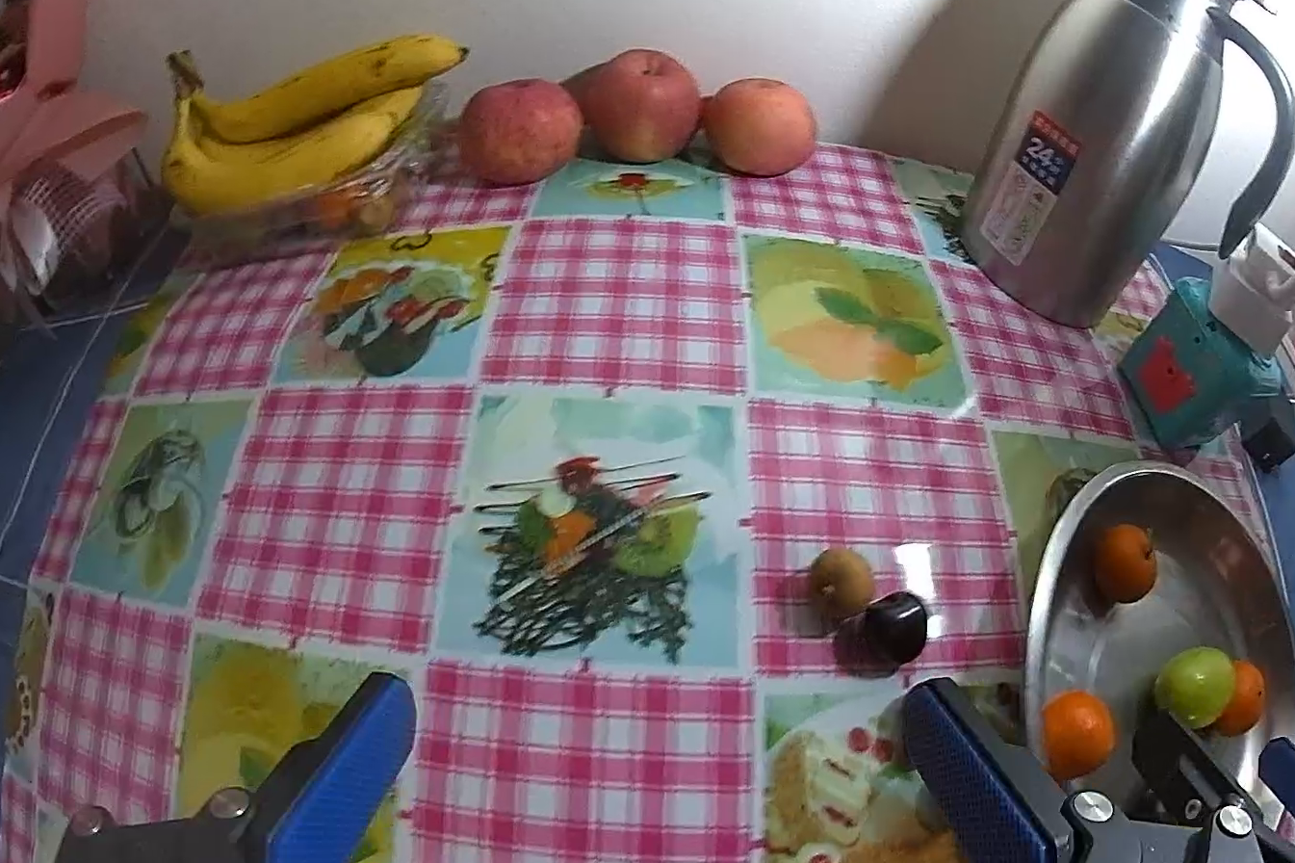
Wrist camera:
If the two objects switched spots, which would shift right in the camera's view, the brown kiwi or the steel thermos jug? the brown kiwi
Sweeping your eyes left to right across the picture, which one do you see second, the brown kiwi or the steel thermos jug? the steel thermos jug
If the gripper ignored the item closer to the image's bottom edge, which of the brown kiwi or the steel thermos jug would it pick? the steel thermos jug
